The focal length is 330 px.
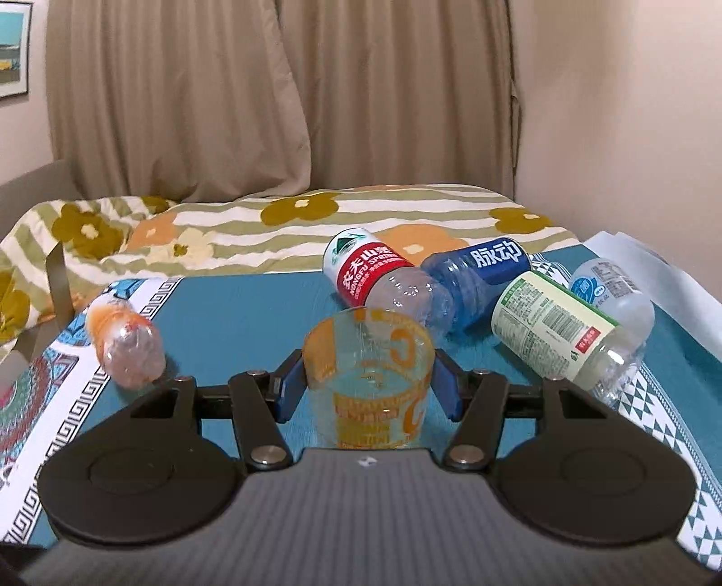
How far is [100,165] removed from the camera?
3.839 ft

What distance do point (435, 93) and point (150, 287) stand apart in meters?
1.306

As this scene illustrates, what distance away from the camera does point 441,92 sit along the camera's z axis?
1.235 m

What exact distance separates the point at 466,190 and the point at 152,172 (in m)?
1.377

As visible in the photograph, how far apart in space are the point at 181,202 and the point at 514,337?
1.628m

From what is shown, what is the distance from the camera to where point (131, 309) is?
0.754 ft

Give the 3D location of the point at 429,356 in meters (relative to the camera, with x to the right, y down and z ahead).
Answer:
(0.023, 0.029, 0.119)

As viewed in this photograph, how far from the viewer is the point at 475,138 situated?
4.410ft

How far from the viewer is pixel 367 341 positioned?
0.130 metres

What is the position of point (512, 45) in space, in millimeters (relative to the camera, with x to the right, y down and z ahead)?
(626, -989, 1081)

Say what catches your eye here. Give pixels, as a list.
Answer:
- upright cup (368,374)

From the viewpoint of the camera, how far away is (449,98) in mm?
1259

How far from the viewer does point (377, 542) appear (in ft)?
0.120

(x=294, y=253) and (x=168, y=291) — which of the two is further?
(x=294, y=253)

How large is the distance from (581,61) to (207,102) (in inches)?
54.47

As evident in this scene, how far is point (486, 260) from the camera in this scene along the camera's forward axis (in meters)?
0.253

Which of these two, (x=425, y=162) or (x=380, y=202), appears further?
(x=425, y=162)

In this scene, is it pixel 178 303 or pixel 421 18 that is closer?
pixel 178 303
